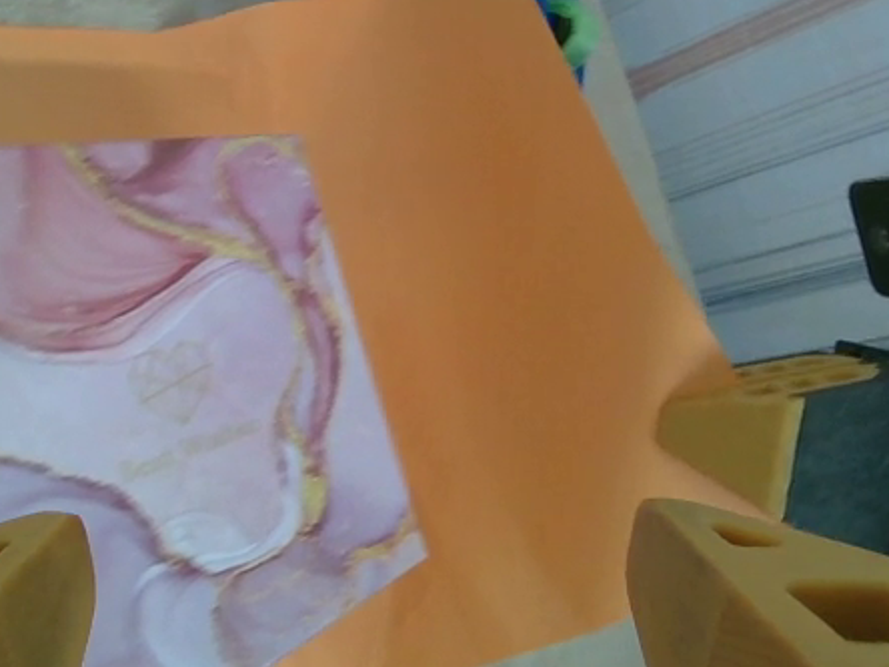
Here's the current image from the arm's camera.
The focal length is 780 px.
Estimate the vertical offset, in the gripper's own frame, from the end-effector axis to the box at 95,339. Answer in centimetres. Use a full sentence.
The up/down offset of the box at 95,339 from the tool axis, in the gripper's own frame, is 3.4 cm down.
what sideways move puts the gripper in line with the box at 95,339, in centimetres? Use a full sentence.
The side-to-side move that centers the gripper on the box at 95,339 is 6.5 cm left.
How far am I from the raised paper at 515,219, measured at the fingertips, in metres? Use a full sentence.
From the fingertips, the distance to the raised paper at 515,219 comes to 0.208 m.
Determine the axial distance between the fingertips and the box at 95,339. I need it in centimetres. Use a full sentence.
Along where the gripper points, the separation between its tips and the box at 95,339 is 9.8 cm.
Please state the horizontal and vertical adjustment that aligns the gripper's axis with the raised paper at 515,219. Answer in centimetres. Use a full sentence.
To line the gripper up with the raised paper at 515,219 in its own frame, it should move 6.0 cm right and 4.3 cm down.
